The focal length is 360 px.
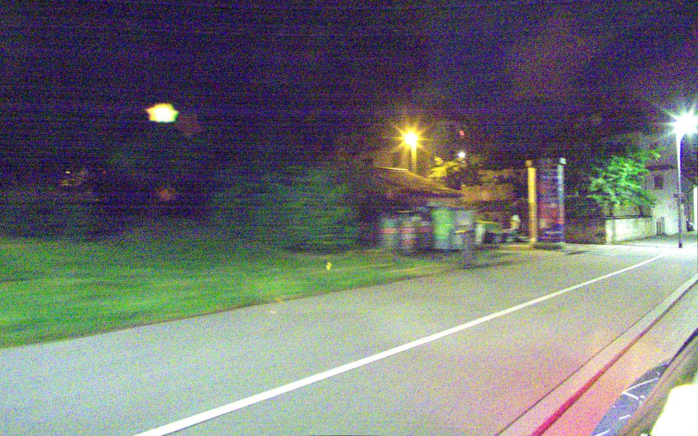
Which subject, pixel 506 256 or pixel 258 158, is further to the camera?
pixel 506 256

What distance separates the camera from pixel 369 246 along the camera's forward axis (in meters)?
13.0

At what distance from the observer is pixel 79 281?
733 centimetres

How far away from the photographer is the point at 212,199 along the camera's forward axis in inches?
542

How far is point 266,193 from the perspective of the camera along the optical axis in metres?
12.2

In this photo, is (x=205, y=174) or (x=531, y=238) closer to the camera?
(x=205, y=174)

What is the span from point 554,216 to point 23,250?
19.8 meters

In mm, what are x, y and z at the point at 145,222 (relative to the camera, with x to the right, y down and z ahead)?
(-8365, 349, 15194)

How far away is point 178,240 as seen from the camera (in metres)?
12.4

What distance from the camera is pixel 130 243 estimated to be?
38.7 ft

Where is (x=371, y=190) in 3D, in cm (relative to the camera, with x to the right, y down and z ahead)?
(123, -104, 1651)

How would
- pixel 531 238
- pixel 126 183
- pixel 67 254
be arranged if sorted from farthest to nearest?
pixel 126 183 → pixel 531 238 → pixel 67 254

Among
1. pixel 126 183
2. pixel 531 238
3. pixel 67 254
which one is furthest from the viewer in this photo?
pixel 126 183

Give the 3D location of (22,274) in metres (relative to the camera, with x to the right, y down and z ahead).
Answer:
(-6.83, 1.24, 7.66)

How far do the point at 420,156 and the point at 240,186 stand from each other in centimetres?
2672

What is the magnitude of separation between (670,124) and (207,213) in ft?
125

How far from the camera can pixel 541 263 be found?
11452 mm

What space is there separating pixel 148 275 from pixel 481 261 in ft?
32.4

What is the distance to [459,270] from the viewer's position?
9757 mm

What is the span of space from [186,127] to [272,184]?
129 inches

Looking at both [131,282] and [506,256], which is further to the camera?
[506,256]

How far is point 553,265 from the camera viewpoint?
1099 cm

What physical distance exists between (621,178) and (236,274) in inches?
868
